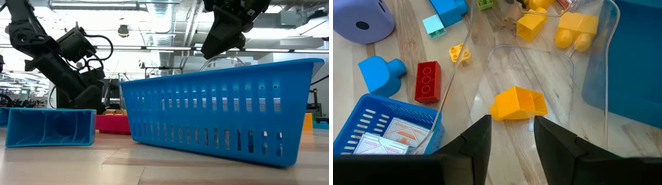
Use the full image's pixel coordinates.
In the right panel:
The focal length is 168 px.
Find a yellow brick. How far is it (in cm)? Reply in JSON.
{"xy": [519, 104], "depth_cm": 19.9}
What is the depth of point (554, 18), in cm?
32.3
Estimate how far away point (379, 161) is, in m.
0.035
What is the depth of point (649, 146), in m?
0.228
